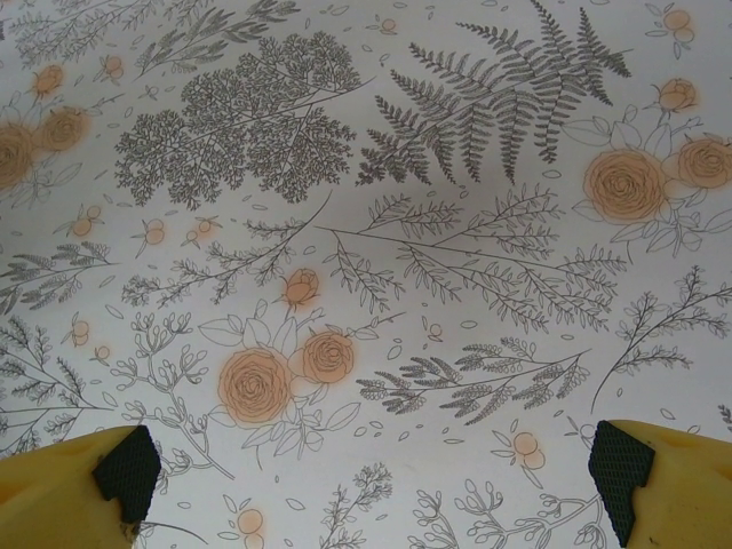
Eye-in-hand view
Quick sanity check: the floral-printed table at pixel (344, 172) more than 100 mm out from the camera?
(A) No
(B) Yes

(B)

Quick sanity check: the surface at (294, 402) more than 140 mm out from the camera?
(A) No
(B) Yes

(B)

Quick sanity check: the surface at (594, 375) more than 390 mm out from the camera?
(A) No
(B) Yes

(A)

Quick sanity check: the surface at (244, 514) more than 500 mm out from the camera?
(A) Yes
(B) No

(B)

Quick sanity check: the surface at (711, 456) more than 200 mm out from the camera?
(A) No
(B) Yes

(A)

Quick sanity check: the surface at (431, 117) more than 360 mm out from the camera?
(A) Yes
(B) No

(B)

